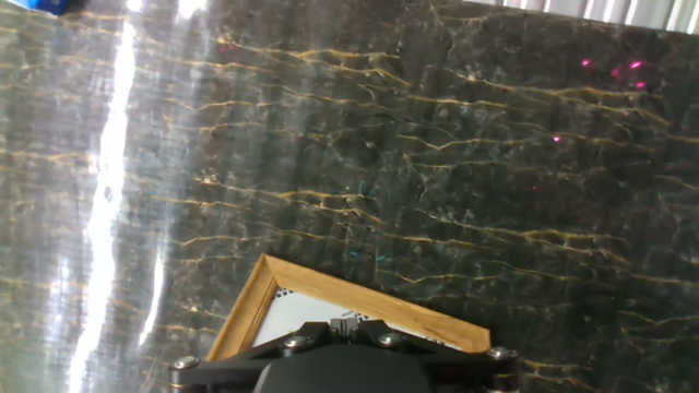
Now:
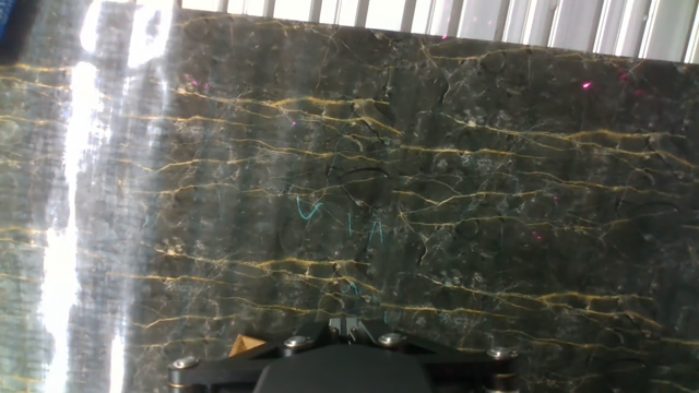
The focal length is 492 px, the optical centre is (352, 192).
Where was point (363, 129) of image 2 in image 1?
[375, 79]
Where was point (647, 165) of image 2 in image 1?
[625, 120]
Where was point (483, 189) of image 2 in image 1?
[478, 136]
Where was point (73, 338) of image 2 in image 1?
[121, 252]
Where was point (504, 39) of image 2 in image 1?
[504, 3]
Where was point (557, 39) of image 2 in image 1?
[551, 6]
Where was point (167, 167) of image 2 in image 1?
[206, 107]
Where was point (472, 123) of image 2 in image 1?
[471, 78]
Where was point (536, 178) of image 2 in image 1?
[526, 128]
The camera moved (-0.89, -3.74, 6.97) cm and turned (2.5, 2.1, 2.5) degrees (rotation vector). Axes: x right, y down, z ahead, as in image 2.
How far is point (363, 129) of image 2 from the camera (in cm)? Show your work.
Same point in image 1: (375, 79)
Lens distortion: small
Corrected for the turn = (375, 79) rotated by (-2.5, -2.1, -2.5) degrees = (352, 101)
Parallax in y = 101 - 129 = -28 px
Pixels from centre = 101 - 192 = -91 px
Depth = (focal length · move down - pixels from centre · move ahead) / parallax = (492 · (-3.74) - (-91) · 6.97) / (-28) = (-1840.08 - (-634.27)) / (-28) = -1205.81 / (-28) = 43.1 cm
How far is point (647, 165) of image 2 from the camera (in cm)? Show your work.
Same point in image 1: (625, 120)
Lens distortion: small
Corrected for the turn = (625, 120) rotated by (-2.5, -2.1, -2.5) degrees = (598, 132)
Parallax in x = 598 - 647 = -49 px
Pixels from centre = 598 - 352 = 246 px
Depth = (focal length · move right - pixels from centre · move ahead) / parallax = (492 · (-0.89) - 246 · 6.97) / (-49) = (-437.88 - 1714.62) / (-49) = -2152.5 / (-49) = 43.9 cm
